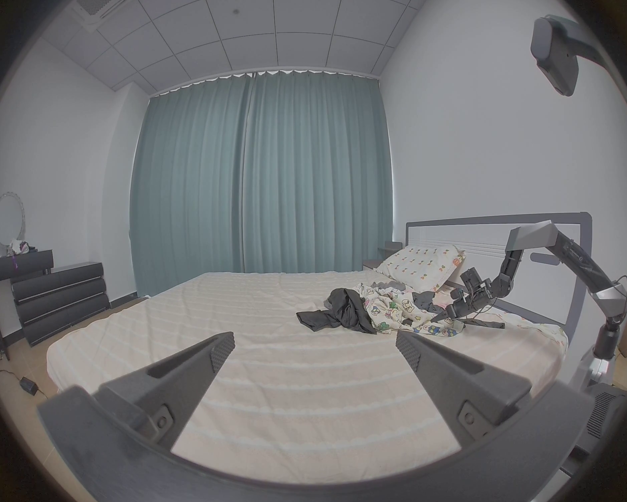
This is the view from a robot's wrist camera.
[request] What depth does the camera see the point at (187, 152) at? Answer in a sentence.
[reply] Along the camera's viewing axis, the point at (187, 152) is 158.5cm out.
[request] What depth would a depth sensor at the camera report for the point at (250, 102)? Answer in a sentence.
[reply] The camera is separated from the point at (250, 102) by 158.7cm.
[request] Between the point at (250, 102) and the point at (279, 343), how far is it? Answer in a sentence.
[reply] distance from the point at (279, 343) to the point at (250, 102) is roughly 242.0cm
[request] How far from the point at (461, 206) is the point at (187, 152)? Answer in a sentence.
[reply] Taking depth into account, the point at (187, 152) and the point at (461, 206) are 269.5cm apart.
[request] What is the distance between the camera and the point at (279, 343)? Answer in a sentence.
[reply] In this image, the depth of the point at (279, 343) is roughly 52.3cm.
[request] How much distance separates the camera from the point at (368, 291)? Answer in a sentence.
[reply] The distance from the camera to the point at (368, 291) comes out to 72.0cm.
